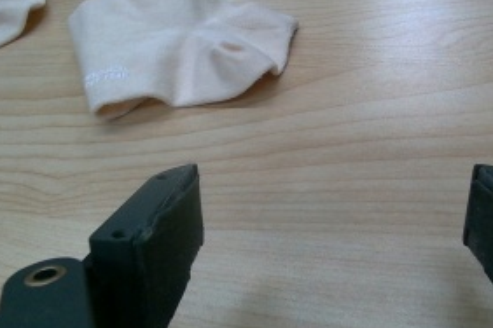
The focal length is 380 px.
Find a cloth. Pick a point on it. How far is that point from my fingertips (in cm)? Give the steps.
Where the fingertips would meet: pixel (333, 189), depth: about 11.2 cm
Cloth: pixel (179, 47), depth: about 18.6 cm
Forward = object depth - fingertip depth = 18.6 - 11.2 = 7.4 cm
Right of the fingertips: about -7.0 cm
Down from the fingertips: about -6.5 cm
Total distance = sqrt(forward^2 + right^2 + down^2) = sqrt(7.4^2 + (-7.0)^2 + (-6.5)^2) = 12.1 cm
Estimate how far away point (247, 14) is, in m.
0.199
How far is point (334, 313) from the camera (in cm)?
10.9
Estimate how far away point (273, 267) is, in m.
0.121
